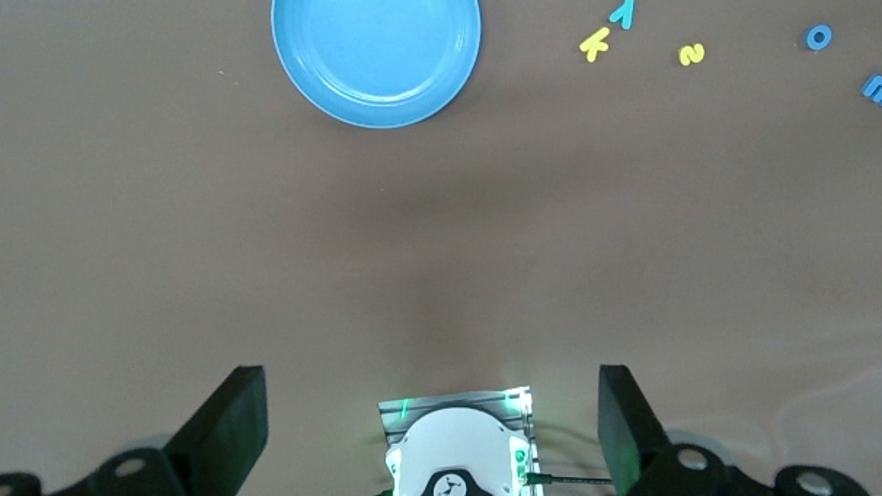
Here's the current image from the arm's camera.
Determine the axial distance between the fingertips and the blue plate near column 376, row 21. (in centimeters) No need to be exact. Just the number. 40
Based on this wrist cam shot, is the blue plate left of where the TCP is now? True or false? true
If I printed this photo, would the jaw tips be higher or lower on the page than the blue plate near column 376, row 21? lower
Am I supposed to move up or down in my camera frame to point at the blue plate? up
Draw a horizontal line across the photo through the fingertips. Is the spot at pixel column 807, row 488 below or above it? below
